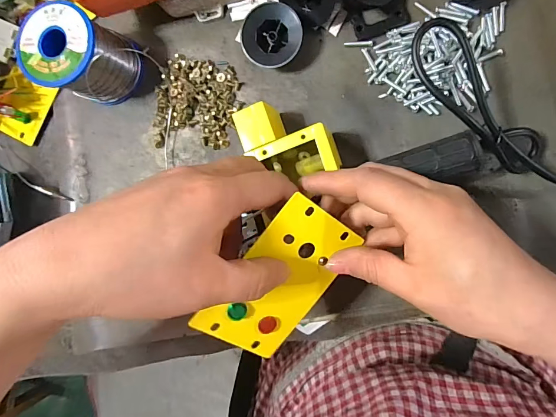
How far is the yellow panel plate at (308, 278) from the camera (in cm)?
20.7
